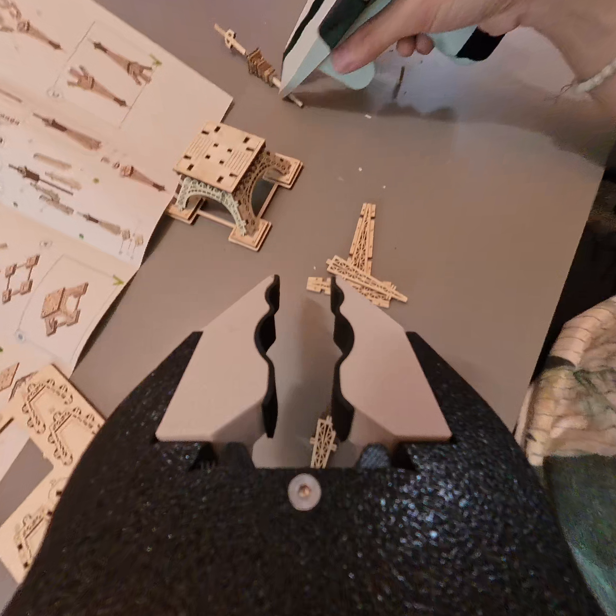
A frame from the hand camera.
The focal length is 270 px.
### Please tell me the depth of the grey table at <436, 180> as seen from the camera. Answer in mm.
213 mm.

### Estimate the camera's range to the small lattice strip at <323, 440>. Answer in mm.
170 mm.

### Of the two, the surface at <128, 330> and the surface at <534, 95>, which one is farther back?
The surface at <534, 95>.

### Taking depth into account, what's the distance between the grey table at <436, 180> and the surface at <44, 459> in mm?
341 mm.

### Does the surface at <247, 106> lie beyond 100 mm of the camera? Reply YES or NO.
YES.

